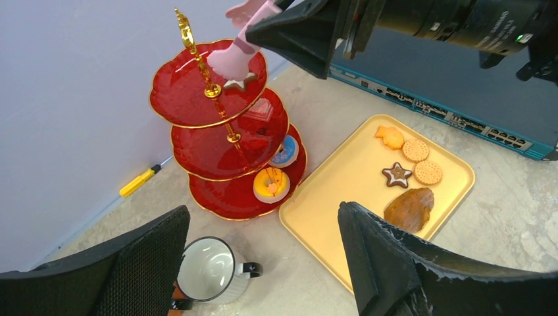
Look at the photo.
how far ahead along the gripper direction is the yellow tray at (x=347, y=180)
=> Close to 0.247 meters.
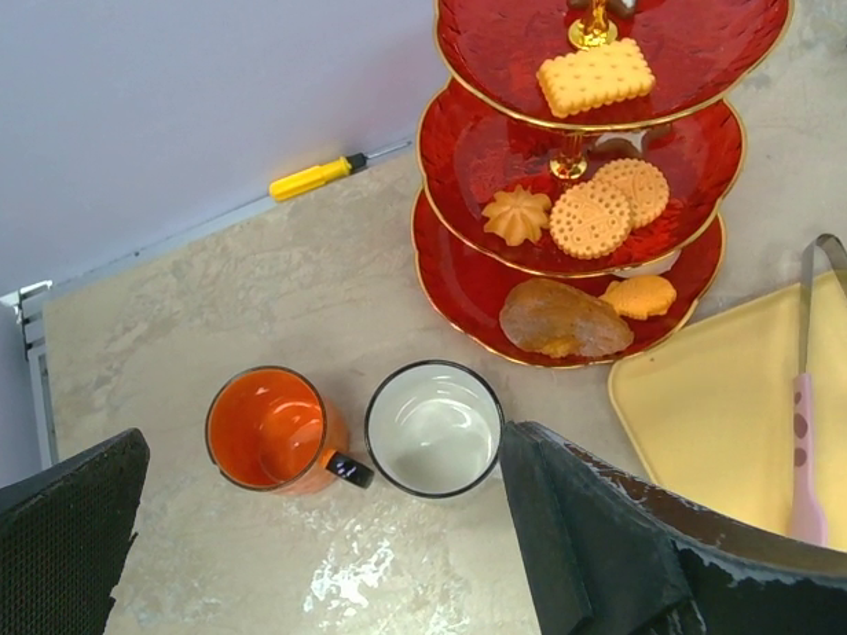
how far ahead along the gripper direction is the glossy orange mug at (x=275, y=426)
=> Close to 0.195 meters.
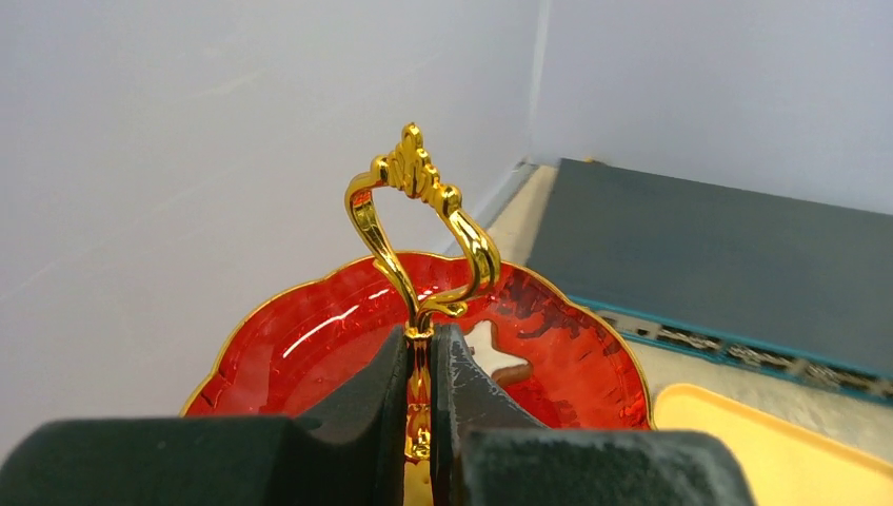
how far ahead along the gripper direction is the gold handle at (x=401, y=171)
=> Close to 0.009 meters.
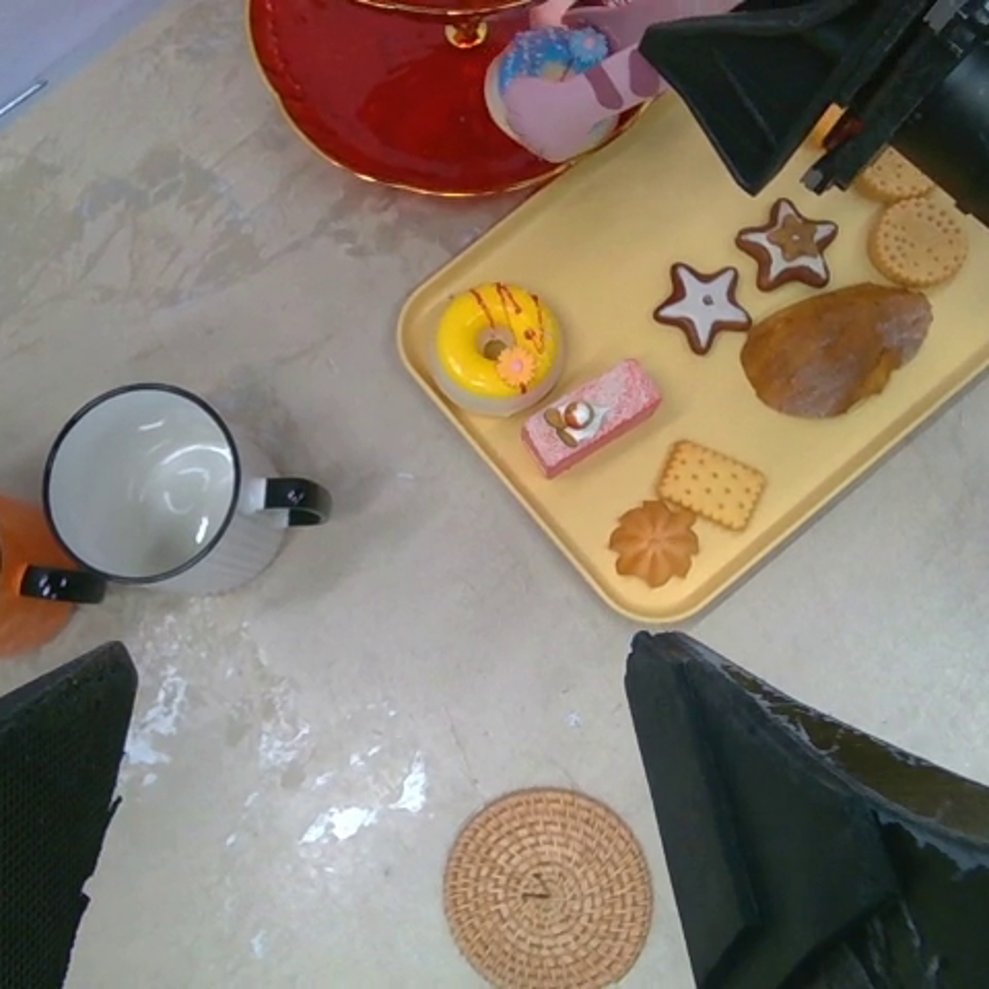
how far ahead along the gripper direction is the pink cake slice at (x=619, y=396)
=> Close to 0.247 meters.
